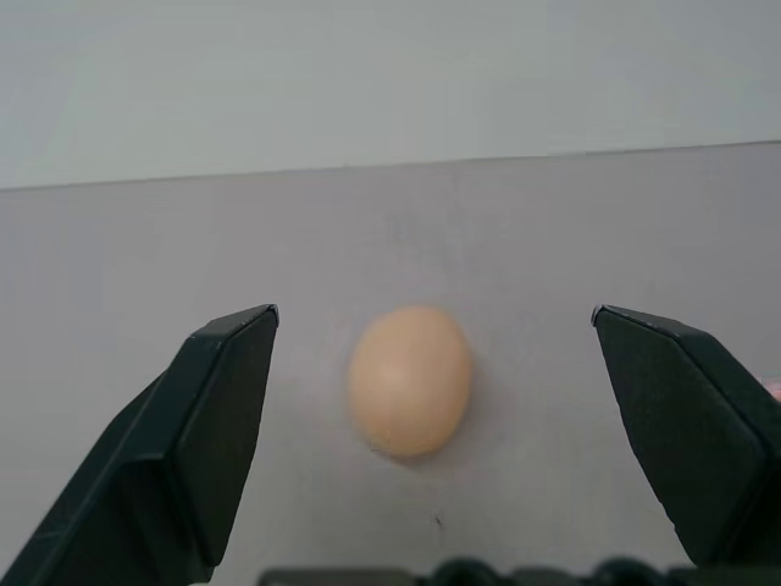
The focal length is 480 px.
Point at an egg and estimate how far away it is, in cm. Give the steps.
Location: (410, 365)
Opposite edges: (410, 307), (410, 455)
Apparent size = 455 - 307 = 148 px
Real size ~ 4.6 cm
Depth = focal length * real size / apparent size = 480 * 4.6 / 148 = 14.9 cm
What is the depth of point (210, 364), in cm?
7.0
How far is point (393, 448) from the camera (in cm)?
13.7
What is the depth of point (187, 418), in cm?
6.2
